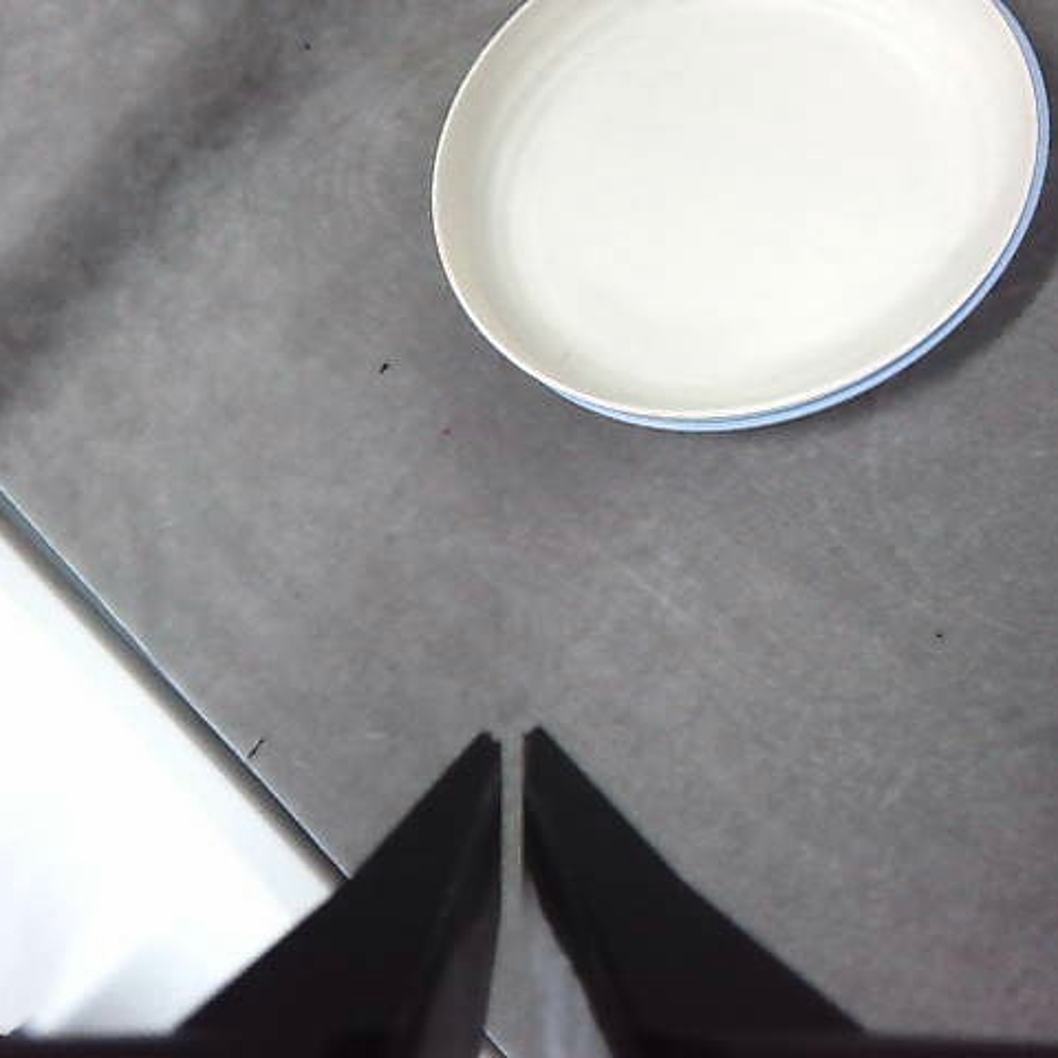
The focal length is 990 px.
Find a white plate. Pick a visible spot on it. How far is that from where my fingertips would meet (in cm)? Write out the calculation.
Where the fingertips would meet: at (514, 764), depth: about 12.3 cm
White plate: at (717, 210), depth: about 36.9 cm
Ahead = object depth - fingertip depth = 36.9 - 12.3 = 24.6 cm
Right of the fingertips: about 7.7 cm
Down from the fingertips: about -14.6 cm
Total distance = sqrt(ahead^2 + right^2 + down^2) = sqrt(24.6^2 + 7.7^2 + (-14.6)^2) = 29.6 cm
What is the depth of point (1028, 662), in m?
0.293
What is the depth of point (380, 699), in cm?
36.3
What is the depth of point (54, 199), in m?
0.504
